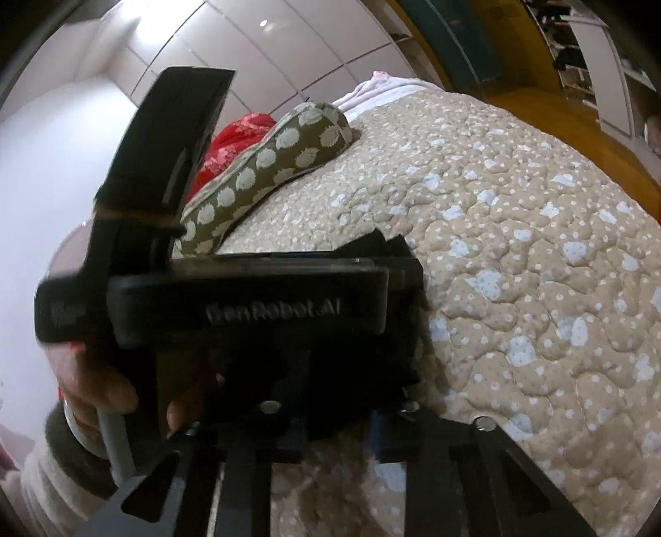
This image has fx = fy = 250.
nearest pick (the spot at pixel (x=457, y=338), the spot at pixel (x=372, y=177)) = The spot at pixel (x=457, y=338)
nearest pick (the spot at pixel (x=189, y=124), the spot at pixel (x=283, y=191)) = The spot at pixel (x=189, y=124)
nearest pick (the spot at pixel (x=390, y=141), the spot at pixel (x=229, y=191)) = The spot at pixel (x=390, y=141)
